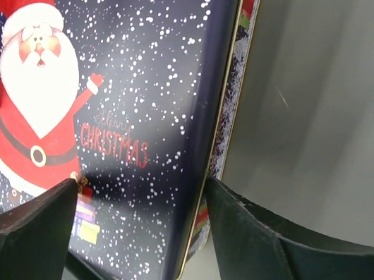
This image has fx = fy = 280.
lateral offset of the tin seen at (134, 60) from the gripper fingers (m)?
Left: 0.003 m
